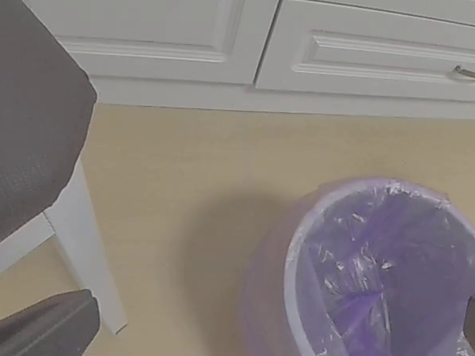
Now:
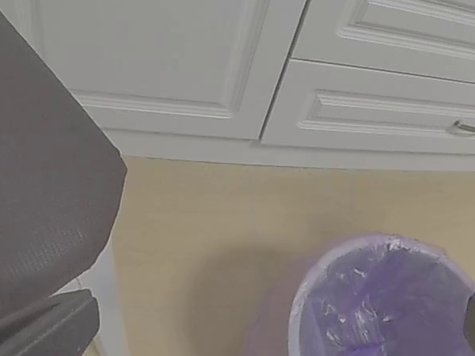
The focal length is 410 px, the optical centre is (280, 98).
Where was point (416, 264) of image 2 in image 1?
[416, 209]
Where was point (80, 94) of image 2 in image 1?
[66, 40]
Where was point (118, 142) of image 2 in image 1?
[102, 86]
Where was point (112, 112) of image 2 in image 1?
[101, 58]
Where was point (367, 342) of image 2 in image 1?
[366, 289]
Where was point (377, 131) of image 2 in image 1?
[375, 75]
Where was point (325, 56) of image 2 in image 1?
out of view
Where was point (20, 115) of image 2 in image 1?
out of view
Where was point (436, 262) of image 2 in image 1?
[437, 207]
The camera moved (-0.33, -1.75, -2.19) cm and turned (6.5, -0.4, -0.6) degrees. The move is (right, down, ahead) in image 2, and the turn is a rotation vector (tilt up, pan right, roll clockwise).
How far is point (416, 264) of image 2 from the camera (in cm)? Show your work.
In image 1: (416, 209)
Lens distortion: too large to triangulate
Depth ≈ 41.9 cm
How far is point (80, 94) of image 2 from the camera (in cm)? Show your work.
In image 1: (66, 40)
Lens distortion: too large to triangulate
Depth ≈ 55.6 cm
